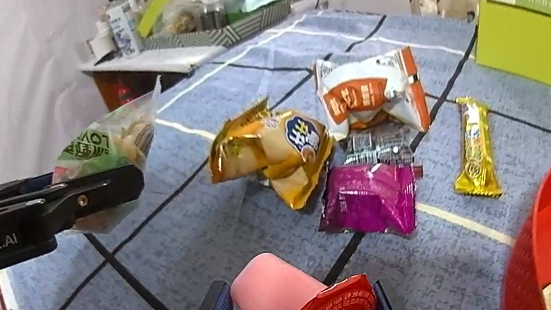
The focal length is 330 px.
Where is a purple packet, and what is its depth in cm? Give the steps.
Position in the image: (369, 200)
Edges: (324, 195), (414, 200)
Apparent size = sqrt((414 - 324)^2 + (200 - 195)^2) = 90 px
Actual size ≈ 5.8 cm
Depth = focal length * actual size / apparent size = 330 * 5.8 / 90 = 21.3 cm
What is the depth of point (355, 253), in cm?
20.9
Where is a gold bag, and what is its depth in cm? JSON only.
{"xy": [268, 152], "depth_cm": 21.7}
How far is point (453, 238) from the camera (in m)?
0.201
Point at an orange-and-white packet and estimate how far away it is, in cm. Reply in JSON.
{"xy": [371, 93], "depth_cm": 24.1}
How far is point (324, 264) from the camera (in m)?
0.207
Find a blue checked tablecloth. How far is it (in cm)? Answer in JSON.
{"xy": [248, 62], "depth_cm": 46.7}
